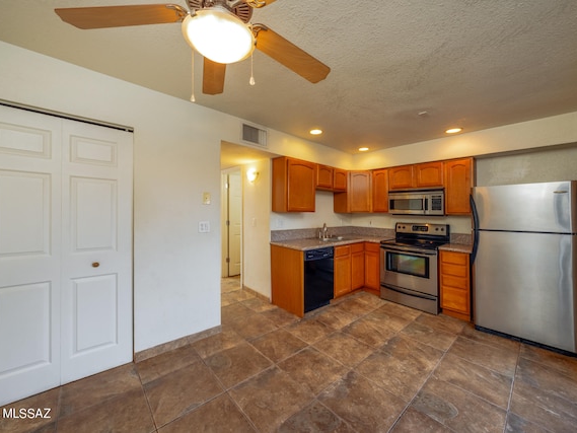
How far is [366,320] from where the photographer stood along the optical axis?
2.91 m

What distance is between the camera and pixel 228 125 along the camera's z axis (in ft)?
8.78

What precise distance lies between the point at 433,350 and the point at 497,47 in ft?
8.47

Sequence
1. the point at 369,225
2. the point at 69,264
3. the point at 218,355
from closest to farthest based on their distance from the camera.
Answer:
the point at 69,264 < the point at 218,355 < the point at 369,225

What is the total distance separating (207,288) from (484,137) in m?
4.00

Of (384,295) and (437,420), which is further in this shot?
(384,295)

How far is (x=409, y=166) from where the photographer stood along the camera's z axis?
373 cm

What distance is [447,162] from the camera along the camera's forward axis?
334 cm

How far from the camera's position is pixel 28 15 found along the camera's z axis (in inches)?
53.3

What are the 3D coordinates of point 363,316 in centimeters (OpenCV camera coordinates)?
(99, 133, 303)

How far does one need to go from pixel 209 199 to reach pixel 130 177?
0.74 meters

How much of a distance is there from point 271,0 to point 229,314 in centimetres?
314

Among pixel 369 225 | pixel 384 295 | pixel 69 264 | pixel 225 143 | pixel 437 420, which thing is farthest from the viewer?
pixel 369 225

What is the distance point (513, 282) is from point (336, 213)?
8.73 ft

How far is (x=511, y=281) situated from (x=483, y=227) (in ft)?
2.02

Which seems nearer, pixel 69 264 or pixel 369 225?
pixel 69 264

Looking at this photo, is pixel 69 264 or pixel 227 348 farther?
pixel 227 348

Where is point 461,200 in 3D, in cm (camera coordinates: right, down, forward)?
(241, -22, 321)

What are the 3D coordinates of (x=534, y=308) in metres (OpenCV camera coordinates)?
(2.52, 0.94, 2.36)

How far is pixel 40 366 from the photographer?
5.64 ft

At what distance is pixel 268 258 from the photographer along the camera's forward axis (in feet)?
11.5

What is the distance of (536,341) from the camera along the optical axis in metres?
2.34

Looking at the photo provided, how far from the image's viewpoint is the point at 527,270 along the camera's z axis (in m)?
2.39
